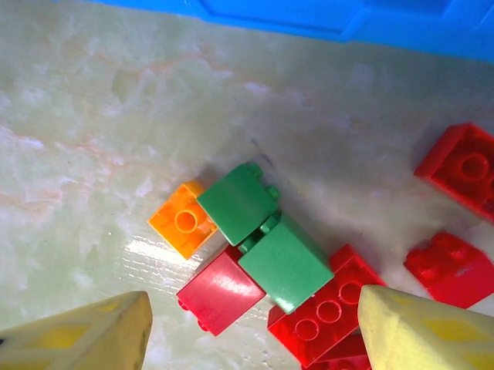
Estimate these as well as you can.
Would choosing the red lego at [451, 269] be an error if the request was for whichever of the red lego at [451, 269] and the green brick at [239, 203] is further right in the image?
[A] yes
[B] no
B
With the origin at the green brick at [239, 203] and x increasing to the right in the image, is the red lego at [451, 269]'s x coordinate negative or positive?
[A] negative
[B] positive
B
Which side of the photo is the blue tray at [450, 27] on, right or left?
[A] left
[B] right
B
